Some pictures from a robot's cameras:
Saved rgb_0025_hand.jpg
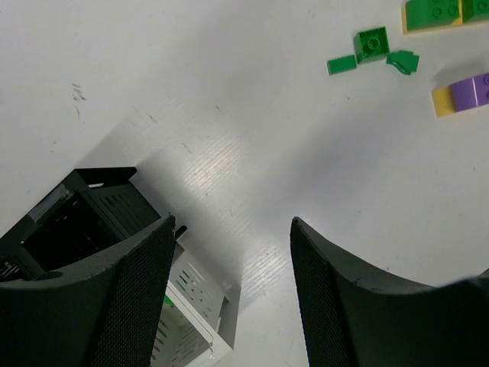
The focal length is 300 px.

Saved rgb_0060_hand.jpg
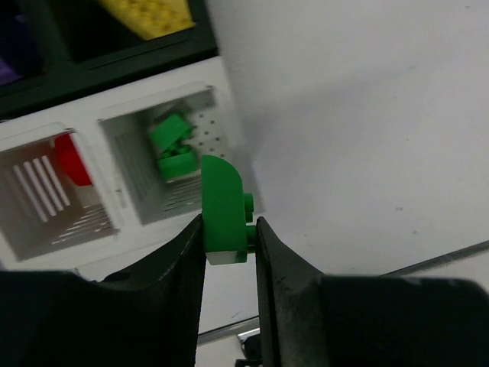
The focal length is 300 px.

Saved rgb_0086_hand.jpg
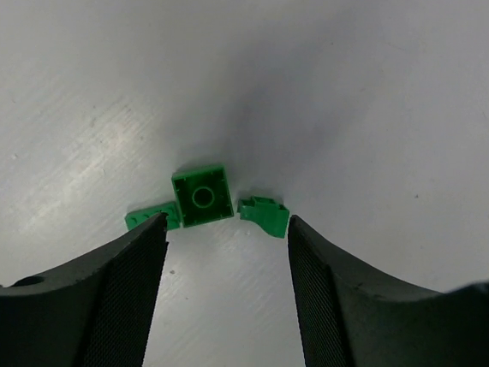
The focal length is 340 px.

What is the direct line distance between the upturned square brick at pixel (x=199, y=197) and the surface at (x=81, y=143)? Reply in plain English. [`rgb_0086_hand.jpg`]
From the upturned square brick at pixel (x=199, y=197) to the surface at (x=81, y=143) it is 8.0 cm.
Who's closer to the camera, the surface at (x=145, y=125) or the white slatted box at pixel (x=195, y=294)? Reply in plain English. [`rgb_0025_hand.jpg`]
From the camera's viewpoint, the closer of the surface at (x=145, y=125) and the white slatted box at pixel (x=195, y=294) is the white slatted box at pixel (x=195, y=294).
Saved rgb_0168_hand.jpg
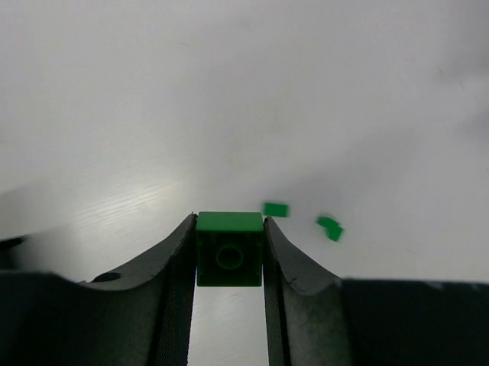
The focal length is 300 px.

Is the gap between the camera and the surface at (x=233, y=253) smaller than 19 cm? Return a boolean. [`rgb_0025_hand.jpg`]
False
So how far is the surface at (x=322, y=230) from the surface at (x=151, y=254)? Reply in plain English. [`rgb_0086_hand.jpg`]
The segment joining the surface at (x=322, y=230) and the surface at (x=151, y=254) has a length of 14.9 cm.
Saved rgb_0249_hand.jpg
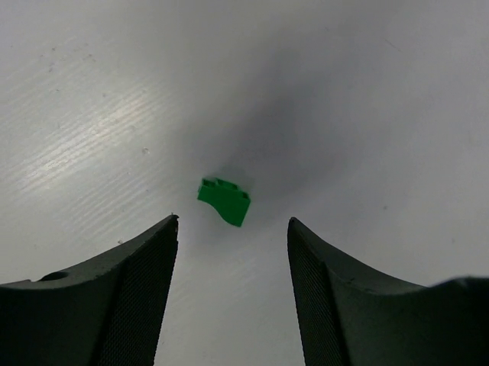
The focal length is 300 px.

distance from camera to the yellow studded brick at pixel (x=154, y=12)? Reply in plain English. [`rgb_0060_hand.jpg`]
In camera coordinates, the yellow studded brick at pixel (x=154, y=12) has a depth of 21.8 cm.
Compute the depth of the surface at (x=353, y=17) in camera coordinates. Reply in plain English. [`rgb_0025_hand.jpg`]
The range from the camera to the surface at (x=353, y=17) is 36.2 cm.
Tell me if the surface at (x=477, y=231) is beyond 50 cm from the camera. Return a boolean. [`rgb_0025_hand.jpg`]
False
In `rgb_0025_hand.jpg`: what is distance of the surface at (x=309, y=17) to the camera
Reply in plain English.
The surface at (x=309, y=17) appears at a camera distance of 36.5 cm.
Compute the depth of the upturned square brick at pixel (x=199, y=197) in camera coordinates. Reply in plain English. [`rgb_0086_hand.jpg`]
Along the camera's viewing axis, the upturned square brick at pixel (x=199, y=197) is 20.2 cm out.
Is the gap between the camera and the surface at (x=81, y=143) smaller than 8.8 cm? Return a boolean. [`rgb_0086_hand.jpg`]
False
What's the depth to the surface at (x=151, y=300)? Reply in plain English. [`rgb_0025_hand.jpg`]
Measured from the camera, the surface at (x=151, y=300) is 11.4 cm away.
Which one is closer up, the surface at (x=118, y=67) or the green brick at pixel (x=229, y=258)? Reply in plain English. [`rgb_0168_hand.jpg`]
Between the surface at (x=118, y=67) and the green brick at pixel (x=229, y=258), the one closer to the camera is the green brick at pixel (x=229, y=258).
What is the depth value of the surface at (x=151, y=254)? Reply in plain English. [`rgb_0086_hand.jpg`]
Measured from the camera, the surface at (x=151, y=254) is 12.3 cm away.
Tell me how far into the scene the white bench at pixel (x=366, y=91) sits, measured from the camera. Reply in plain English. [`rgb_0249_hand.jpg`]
The white bench at pixel (x=366, y=91) is at a depth of 18.7 cm.
